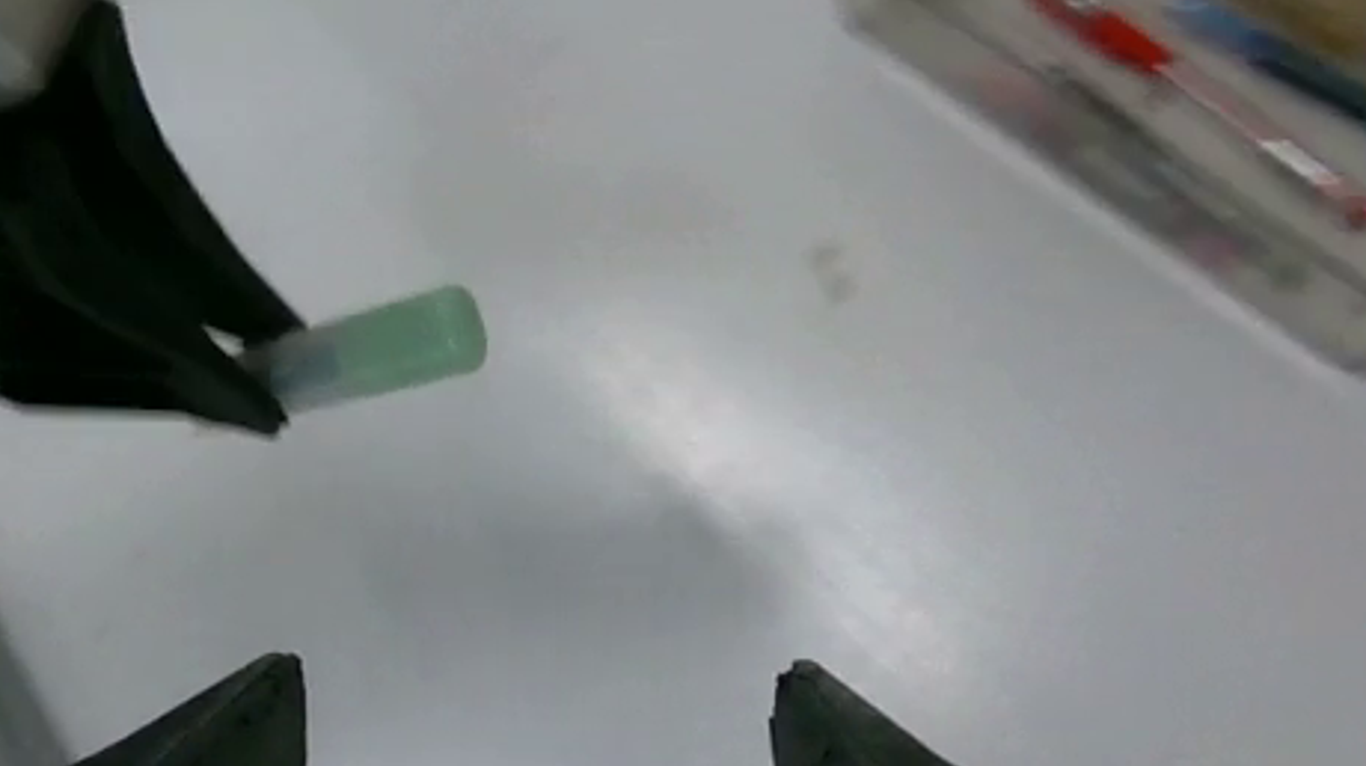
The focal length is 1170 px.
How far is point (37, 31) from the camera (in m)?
0.231
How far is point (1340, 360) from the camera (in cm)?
36.2
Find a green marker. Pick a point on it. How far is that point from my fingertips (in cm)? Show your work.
Where the fingertips would meet: pixel (535, 682), depth: about 14.9 cm
Green marker: pixel (420, 339), depth: about 30.5 cm
Forward = object depth - fingertip depth = 30.5 - 14.9 = 15.6 cm
Right of the fingertips: about -3.6 cm
Down from the fingertips: about -6.9 cm
Total distance = sqrt(forward^2 + right^2 + down^2) = sqrt(15.6^2 + (-3.6)^2 + (-6.9)^2) = 17.4 cm
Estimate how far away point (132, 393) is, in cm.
31.5
